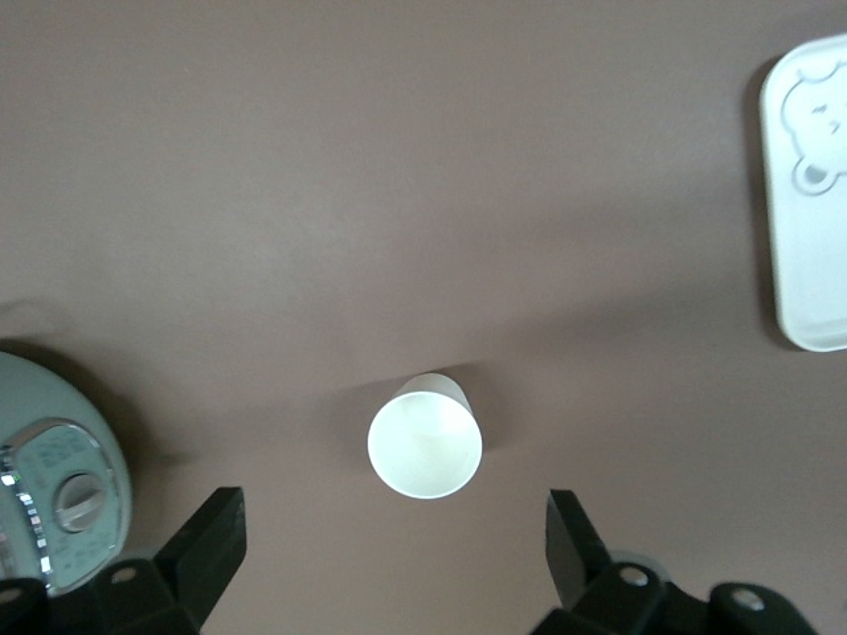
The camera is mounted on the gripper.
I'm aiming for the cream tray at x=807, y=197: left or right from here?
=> right
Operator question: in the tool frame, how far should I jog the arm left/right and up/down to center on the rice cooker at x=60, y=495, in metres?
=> left by 0.245 m, down by 0.074 m
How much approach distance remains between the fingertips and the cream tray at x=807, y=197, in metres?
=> ~0.222 m
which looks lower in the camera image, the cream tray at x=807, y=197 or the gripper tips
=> the gripper tips
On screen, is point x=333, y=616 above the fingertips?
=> no
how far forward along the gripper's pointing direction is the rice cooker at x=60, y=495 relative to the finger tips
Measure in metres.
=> ~0.183 m
